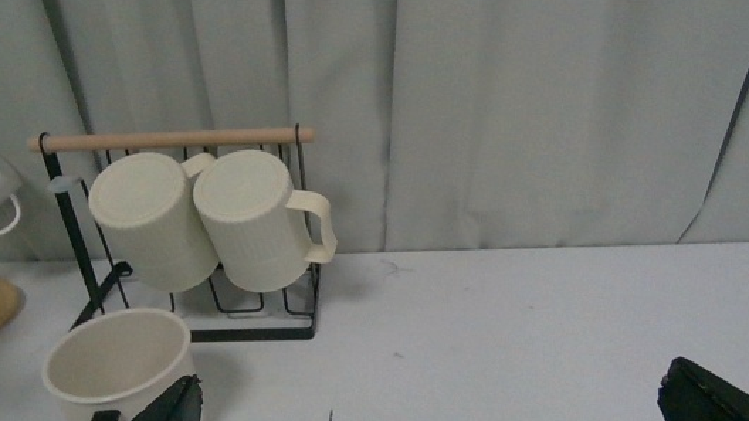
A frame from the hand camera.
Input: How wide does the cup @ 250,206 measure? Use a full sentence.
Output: A grasp on the cup @ 250,206 requires a jaw opening of about 89 mm.
